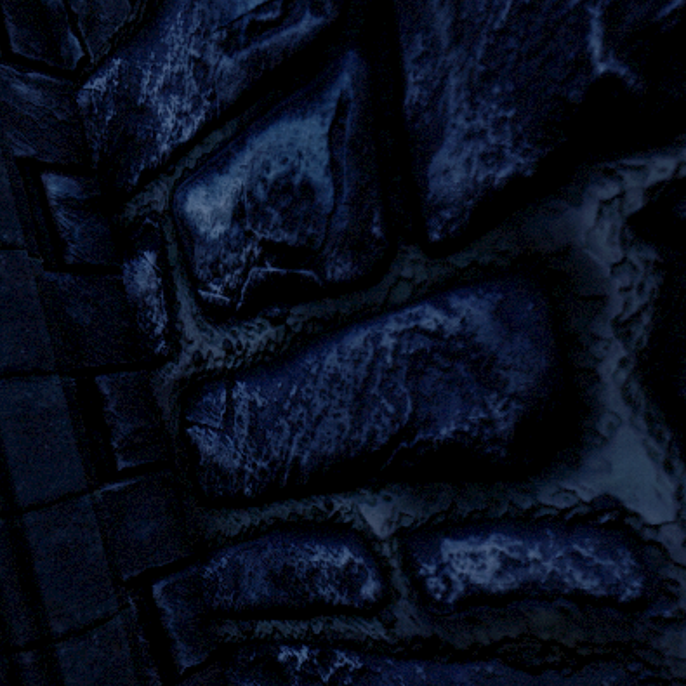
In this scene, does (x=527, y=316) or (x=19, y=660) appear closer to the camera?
(x=527, y=316)

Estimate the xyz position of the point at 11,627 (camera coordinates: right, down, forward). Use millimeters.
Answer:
(-441, 389, 787)

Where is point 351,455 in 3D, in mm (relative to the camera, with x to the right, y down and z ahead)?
(16, 161, 773)

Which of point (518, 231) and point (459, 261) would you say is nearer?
point (518, 231)

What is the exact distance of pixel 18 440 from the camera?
812 mm

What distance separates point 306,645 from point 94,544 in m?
0.36

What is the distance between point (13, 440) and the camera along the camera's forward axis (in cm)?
81

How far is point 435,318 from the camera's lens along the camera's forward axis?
0.66 metres

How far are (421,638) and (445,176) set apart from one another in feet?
1.94

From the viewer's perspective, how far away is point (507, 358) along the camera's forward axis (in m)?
0.60

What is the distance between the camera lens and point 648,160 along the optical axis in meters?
0.50

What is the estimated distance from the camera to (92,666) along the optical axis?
0.78 metres

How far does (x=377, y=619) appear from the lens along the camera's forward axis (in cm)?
76

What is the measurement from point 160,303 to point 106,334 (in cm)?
12

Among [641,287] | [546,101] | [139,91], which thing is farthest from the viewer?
[139,91]

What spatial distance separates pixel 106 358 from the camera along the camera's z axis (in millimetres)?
1070

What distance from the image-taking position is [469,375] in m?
0.64

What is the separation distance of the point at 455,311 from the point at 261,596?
617 millimetres

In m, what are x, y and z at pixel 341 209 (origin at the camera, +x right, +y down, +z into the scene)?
(0.00, -0.17, 0.75)

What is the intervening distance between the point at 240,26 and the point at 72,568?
2.60ft

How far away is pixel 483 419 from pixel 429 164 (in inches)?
11.9

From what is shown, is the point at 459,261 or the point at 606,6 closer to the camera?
the point at 606,6

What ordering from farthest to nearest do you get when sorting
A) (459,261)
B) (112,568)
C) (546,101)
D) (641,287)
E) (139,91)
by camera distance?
(139,91), (112,568), (459,261), (546,101), (641,287)
